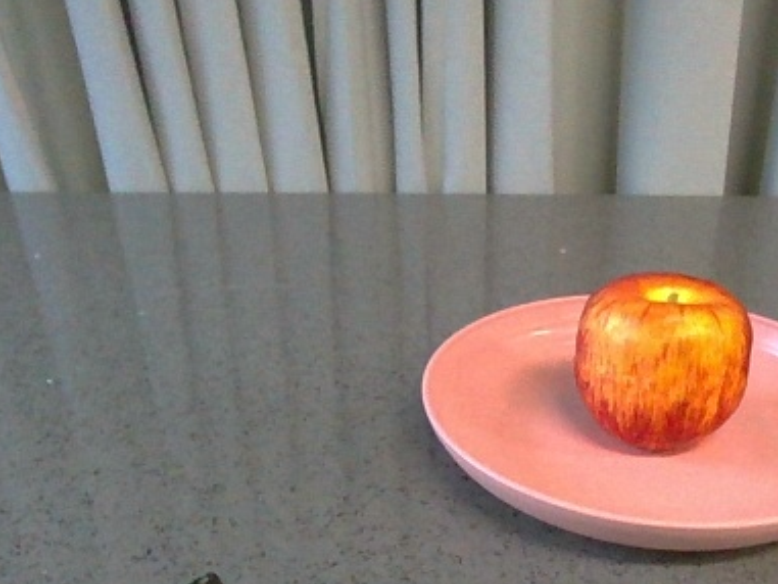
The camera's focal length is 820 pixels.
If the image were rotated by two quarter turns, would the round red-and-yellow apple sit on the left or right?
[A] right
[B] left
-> [B]
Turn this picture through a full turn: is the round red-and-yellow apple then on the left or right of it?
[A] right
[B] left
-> [A]
